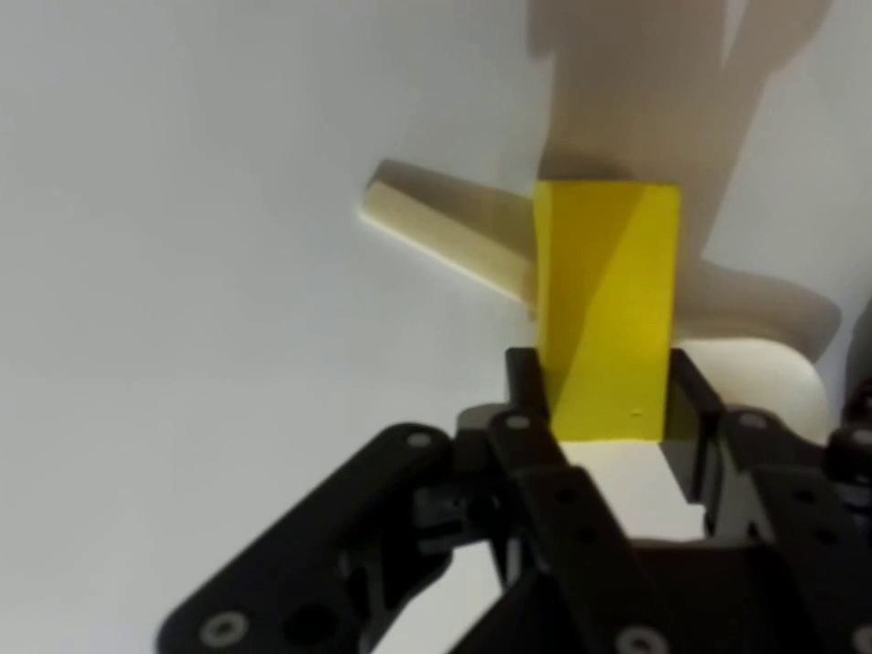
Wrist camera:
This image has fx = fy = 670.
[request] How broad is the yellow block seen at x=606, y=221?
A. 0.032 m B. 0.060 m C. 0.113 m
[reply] A.
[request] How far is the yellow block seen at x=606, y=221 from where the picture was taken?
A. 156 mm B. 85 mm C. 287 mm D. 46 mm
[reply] A.
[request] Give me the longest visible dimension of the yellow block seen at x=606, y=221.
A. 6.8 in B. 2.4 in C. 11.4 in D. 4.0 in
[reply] B.
